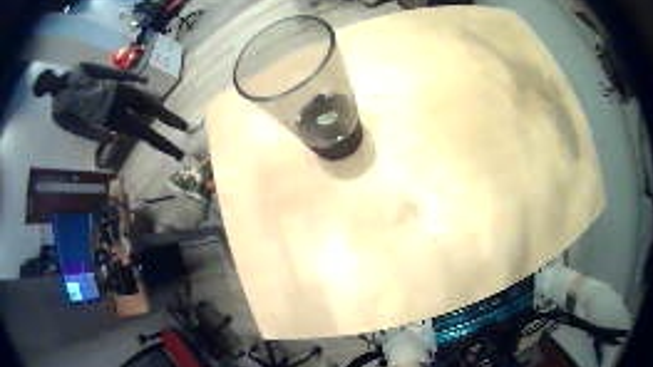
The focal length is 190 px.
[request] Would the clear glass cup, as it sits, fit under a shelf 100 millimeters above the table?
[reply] nope
